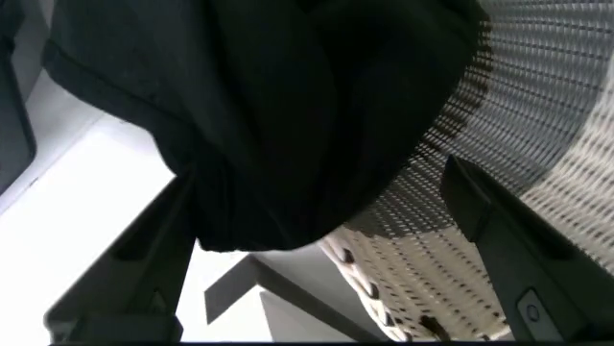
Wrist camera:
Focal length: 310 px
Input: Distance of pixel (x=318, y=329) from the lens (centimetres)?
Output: 77.8 centimetres.
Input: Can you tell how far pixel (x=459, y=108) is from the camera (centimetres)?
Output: 59.1 centimetres.
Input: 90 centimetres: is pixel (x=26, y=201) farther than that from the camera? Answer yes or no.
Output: No.
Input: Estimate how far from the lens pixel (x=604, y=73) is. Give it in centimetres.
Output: 39.1 centimetres.
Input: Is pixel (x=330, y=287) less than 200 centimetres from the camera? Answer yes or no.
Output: Yes.
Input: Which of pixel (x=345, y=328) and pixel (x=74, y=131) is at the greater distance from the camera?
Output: Pixel (x=345, y=328).
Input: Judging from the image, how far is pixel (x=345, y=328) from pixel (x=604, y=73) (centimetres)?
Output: 93.9 centimetres.
